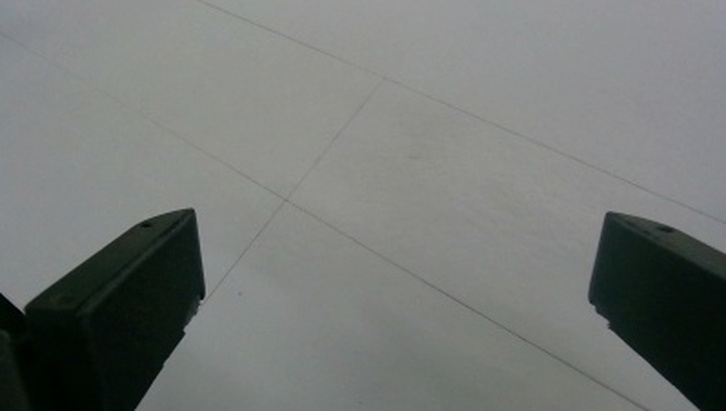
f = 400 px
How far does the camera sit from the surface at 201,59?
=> Looks like 9.6 inches.
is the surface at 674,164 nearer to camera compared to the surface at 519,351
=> Nope.
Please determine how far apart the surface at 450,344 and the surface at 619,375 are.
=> I'd say 2.6 inches.
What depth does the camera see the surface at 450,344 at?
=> The camera is 6.4 inches from the surface at 450,344.
